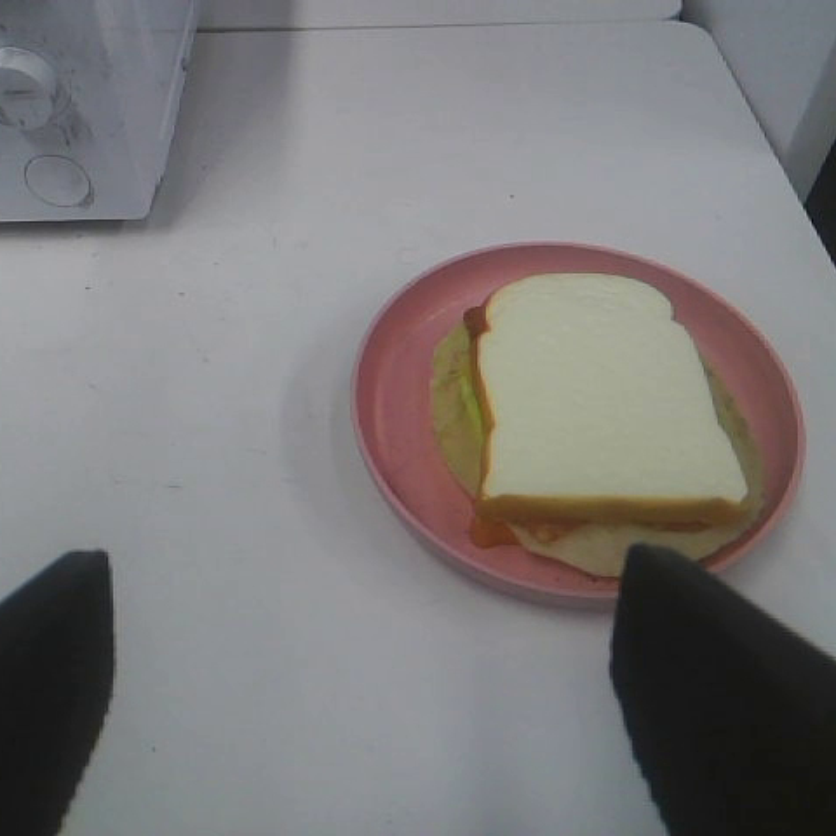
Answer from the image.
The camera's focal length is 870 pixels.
- At what distance from the camera does the sandwich located at (x=608, y=410) appear?
- 36.9 cm or so.
- need to line the fingers up with the round pink plate located at (x=391, y=401), which way, left or right?
- Should be right.
- What's the distance to the round pink plate located at (x=391, y=401) from the camera position?
- Somewhere near 42.3 cm.
- lateral offset of the sandwich located at (x=608, y=410) from the gripper fingers?
- That's 10.8 cm right.
